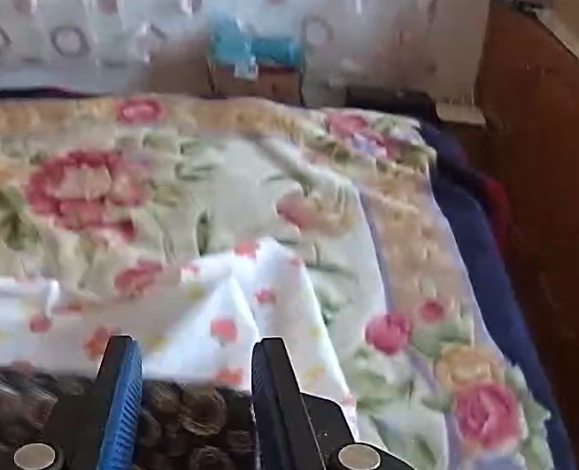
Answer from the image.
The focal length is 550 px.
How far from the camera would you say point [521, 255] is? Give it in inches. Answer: 65.4 inches
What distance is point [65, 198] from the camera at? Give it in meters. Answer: 0.974 meters
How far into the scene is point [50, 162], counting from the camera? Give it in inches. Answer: 41.9 inches
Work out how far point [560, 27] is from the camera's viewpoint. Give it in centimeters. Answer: 143.6 centimeters
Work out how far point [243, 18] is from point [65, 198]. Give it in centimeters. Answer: 114.4 centimeters
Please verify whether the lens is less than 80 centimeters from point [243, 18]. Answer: no
